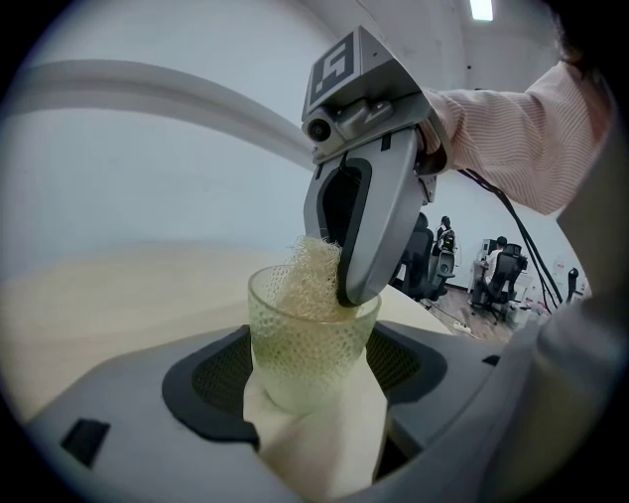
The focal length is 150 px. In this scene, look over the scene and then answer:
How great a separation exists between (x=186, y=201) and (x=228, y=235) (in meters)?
0.269

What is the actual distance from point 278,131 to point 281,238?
0.686 metres

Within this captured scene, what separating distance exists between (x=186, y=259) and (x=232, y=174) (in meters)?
0.523

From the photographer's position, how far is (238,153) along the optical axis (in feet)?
2.122

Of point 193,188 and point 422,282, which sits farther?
point 422,282

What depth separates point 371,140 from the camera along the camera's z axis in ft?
0.309

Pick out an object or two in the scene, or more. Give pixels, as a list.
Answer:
- pale mesh scrubber (309,274)

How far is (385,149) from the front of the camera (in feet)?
0.269

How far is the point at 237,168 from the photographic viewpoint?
669mm

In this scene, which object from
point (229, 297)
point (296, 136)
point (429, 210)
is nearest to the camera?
point (229, 297)

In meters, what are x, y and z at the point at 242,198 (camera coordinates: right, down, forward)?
(-0.387, -0.284, 0.736)

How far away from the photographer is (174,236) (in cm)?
52.1

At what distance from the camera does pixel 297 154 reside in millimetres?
915

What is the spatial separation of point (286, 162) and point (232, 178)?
0.374 meters

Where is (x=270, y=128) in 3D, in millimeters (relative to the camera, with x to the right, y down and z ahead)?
(-258, -725, 713)

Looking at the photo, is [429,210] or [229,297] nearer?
[229,297]

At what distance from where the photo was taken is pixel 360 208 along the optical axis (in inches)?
3.45

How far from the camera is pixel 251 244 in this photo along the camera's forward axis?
84.0 cm
